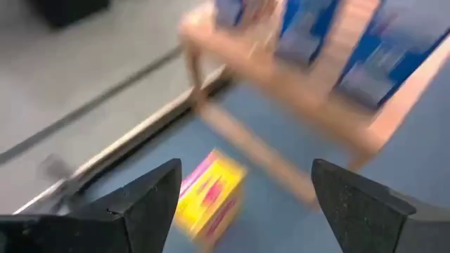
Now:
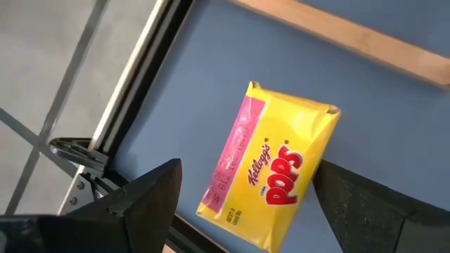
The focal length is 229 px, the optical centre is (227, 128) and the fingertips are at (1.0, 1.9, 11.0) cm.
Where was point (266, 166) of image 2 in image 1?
[208, 186]
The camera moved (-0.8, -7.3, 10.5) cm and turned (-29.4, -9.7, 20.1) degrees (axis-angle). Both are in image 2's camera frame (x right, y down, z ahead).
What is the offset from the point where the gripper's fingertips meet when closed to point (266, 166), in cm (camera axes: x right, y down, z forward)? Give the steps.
Same point in image 1: (208, 186)
Lens distortion: small
Without the rotation = (208, 186) rotated by (29.4, 9.7, -20.1) degrees = (247, 64)
Disparity in y = 64 − 166 = -102 px
Pixels from centre = 64 − 128 = -64 px
Depth = (focal length × move down − pixels from centre × move ahead) / disparity = (229 × (-7.3) − (-64) × 10.5) / (-102) = (-1671.7 − (-672)) / (-102) = -999.7 / (-102) = 9.8 cm
Right of the camera = (x − centre x) × depth / focal length = (266 − 227) × 9.8 / 229 = 1.7 cm
Down from the camera = (y − centre y) × depth / focal length = (166 − 128) × 9.8 / 229 = 1.6 cm
Offset = (right, down, depth) − fingertips = (1.7, 1.6, 9.8) − (1.0, 1.9, 11.0) = (0.7, -0.3, -1.2) cm
Between the fingers? yes
